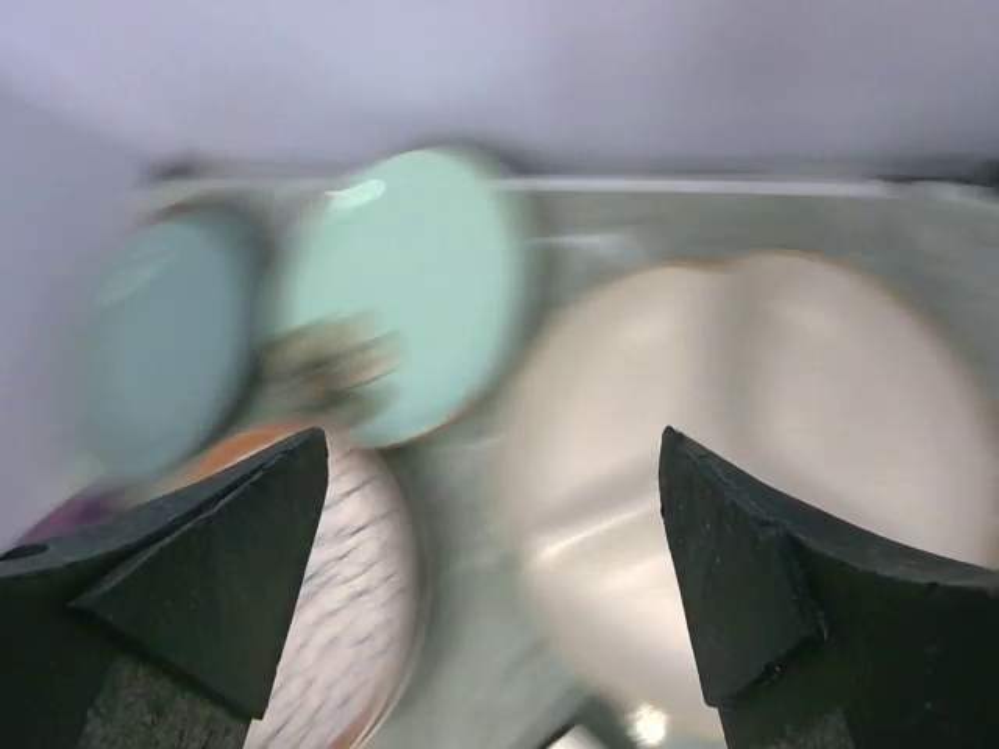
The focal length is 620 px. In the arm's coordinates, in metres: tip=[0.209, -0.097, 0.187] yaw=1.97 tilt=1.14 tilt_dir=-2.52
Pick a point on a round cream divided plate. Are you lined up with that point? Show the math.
Round cream divided plate: pixel (778, 358)
Where the gripper would land if lowered vertically: (667, 480)
Offset right in the image ≈ 0.059 m
Offset up in the image ≈ 0.061 m
Image right, in the arm's axes = (cos(yaw), sin(yaw)) = (cos(1.97), sin(1.97)) = (-0.389, 0.921)
Image up, in the arm's axes = (-sin(yaw), cos(yaw)) = (-0.921, -0.389)
Move = offset right · image right + offset up · image up = 0.059 · (-0.389, 0.921) + 0.061 · (-0.921, -0.389) = (-0.079, 0.031) m
Goal = tip + move = (0.209, -0.097) + (-0.079, 0.031) = (0.130, -0.066) m
Length of the move = √((-0.079)² + 0.031²) = 0.085 m
Lined up (within 0.02 m)? 0.085 ≥ 0.02, so no
